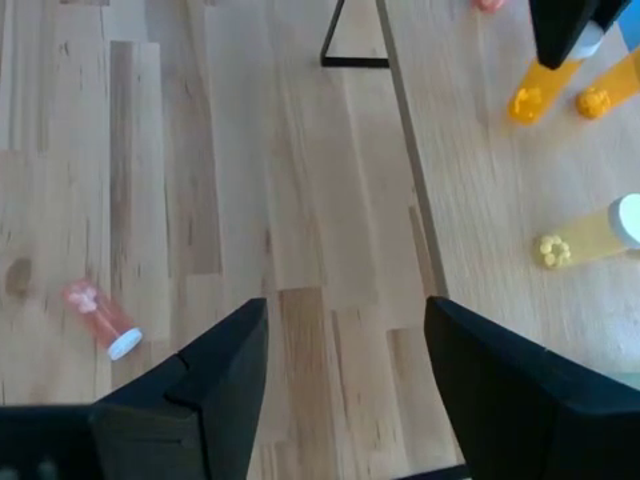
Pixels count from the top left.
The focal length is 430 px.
1. What's the front-to-back distance from the spot at pixel (x=247, y=443) to the spot at pixel (x=508, y=20), relative to the camera?
approximately 23.1 centimeters
2. Now determine: the spot at pixel (x=395, y=255) or the spot at pixel (x=486, y=255), which is farther from the camera?
the spot at pixel (x=395, y=255)
3. the spot at pixel (x=352, y=340) further than 20 centimeters from cam
yes
4. How far is the spot at pixel (x=192, y=72) from me, looking through this camera?
approximately 40.6 centimeters
5. how far the spot at pixel (x=486, y=255) from the spot at pixel (x=508, y=20)
approximately 18.4 centimeters
6. The spot at pixel (x=232, y=355) closer than 10 centimeters to the lens?
yes
